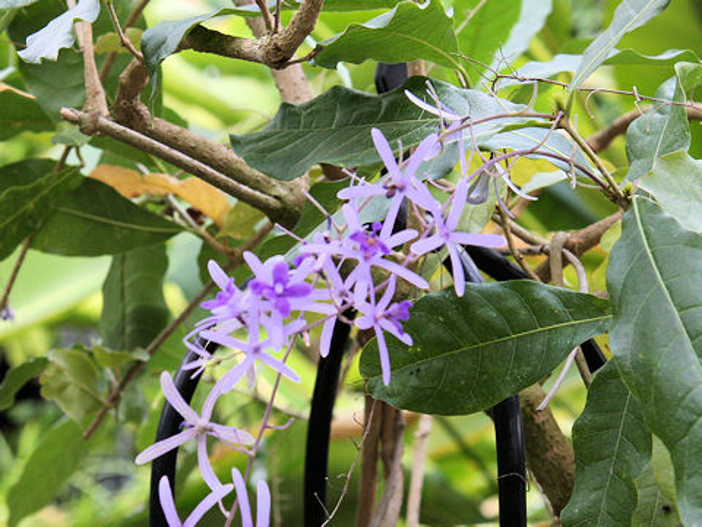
The purple flower near (195, 432) and the purple petal near (165, 445): distance? [cm] Just the number. -> 1.0
The background leaf near (481, 346) and the large glossy leaf near (354, 122): distance? [cm] Just the number. -> 9.8
Pixel (48, 91) and pixel (484, 25): distance? [cm] Just the number. -> 24.0
Pixel (100, 195) and pixel (455, 372): distance? [cm] Just the number. -> 29.2
Is the large glossy leaf near (354, 122) further back in the scene than the purple flower near (195, 432)? -> Yes.
In this picture, how far from the camera is the purple petal near (165, 445)? [cm] Just the number. -> 37.5
Need depth of the background leaf near (481, 346) from the camera. [cm] Just the number. -> 43.1
